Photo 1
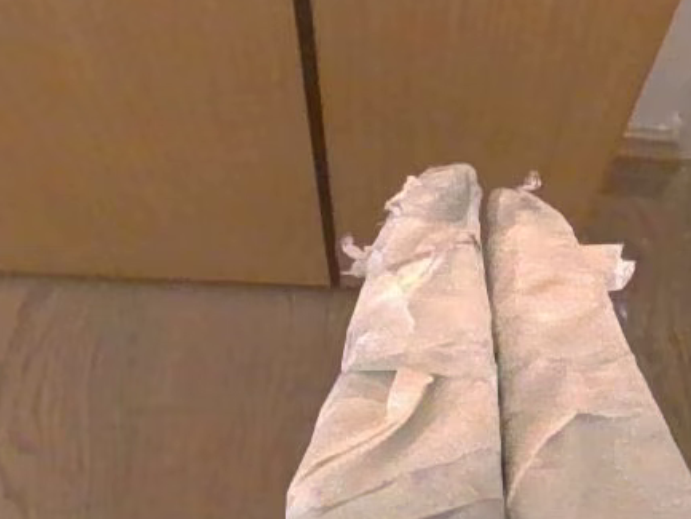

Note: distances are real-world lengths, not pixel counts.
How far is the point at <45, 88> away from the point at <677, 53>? 39.3 centimeters
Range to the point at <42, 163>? 59.6 centimeters
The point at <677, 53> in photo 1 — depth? 66.2 centimeters
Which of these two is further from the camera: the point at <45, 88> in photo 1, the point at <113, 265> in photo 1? The point at <113, 265> in photo 1
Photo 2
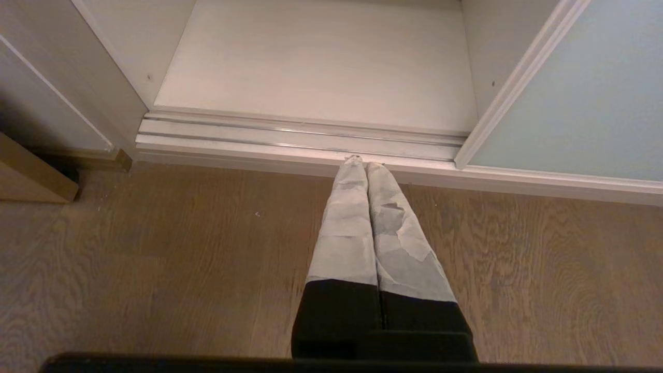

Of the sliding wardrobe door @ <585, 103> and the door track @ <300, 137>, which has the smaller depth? The sliding wardrobe door
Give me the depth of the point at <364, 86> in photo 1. 50.1 centimeters
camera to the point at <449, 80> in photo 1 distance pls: 49.3 centimeters
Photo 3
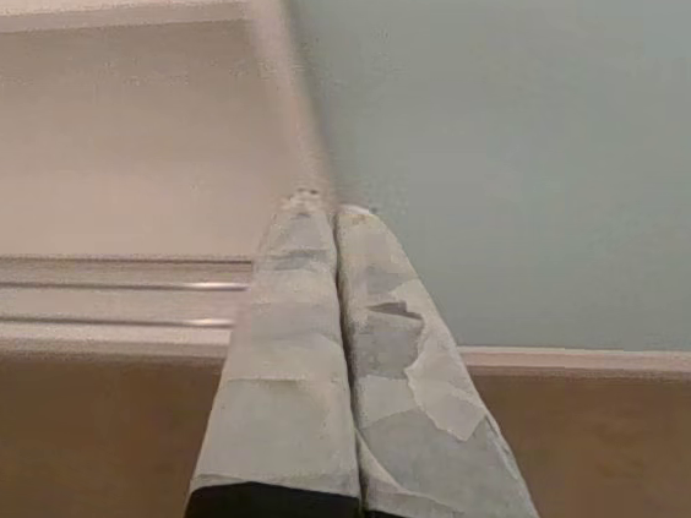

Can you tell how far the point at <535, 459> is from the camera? 86.7 centimeters
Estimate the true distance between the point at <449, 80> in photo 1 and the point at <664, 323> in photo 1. 34.4 centimeters
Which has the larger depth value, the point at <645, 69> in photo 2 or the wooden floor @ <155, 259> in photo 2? The wooden floor @ <155, 259> in photo 2
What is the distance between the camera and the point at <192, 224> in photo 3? 88.4 centimeters
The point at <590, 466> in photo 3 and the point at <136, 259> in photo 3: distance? 53.8 centimeters
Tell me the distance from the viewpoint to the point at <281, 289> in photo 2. 68.8 centimeters
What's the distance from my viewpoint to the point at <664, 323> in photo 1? 75.2 centimeters
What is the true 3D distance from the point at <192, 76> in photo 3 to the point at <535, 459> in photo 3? 58.4 centimeters
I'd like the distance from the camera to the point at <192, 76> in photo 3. 94.3 centimeters
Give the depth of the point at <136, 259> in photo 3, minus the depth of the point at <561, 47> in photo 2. 43.5 centimeters
